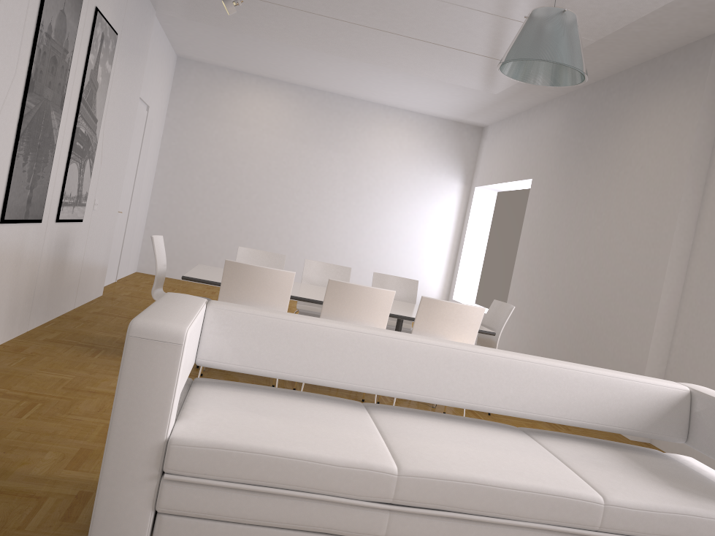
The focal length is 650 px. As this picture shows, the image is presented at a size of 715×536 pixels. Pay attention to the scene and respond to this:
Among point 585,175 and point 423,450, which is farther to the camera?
point 585,175

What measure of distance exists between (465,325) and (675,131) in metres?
2.83

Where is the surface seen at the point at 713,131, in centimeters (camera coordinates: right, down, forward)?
(299, -115, 543)

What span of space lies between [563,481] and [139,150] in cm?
767

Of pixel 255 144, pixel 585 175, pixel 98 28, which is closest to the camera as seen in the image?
pixel 98 28

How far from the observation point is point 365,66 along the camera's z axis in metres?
8.59

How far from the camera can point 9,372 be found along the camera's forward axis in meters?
4.00

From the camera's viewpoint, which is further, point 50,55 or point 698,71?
point 698,71

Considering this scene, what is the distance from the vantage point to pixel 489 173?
10296 mm

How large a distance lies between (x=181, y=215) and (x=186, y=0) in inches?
171

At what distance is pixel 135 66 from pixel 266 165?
3802 mm

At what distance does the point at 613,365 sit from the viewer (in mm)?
5974

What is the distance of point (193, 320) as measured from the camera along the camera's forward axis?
223 cm

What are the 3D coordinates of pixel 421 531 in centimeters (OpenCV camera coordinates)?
(21, 88, 218)

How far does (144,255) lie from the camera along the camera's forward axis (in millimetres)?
10401

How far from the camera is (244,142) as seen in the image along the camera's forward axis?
10.5 m

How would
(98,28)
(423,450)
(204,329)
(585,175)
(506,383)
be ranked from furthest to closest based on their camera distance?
(585,175)
(98,28)
(506,383)
(204,329)
(423,450)

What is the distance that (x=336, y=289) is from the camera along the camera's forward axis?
4.41 m

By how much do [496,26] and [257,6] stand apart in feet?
7.93

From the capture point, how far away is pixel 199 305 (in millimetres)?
2567

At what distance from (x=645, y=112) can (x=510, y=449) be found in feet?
15.6

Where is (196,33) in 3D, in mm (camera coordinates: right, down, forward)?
(-2174, -3153, 8651)

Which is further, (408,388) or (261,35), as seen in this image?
(261,35)
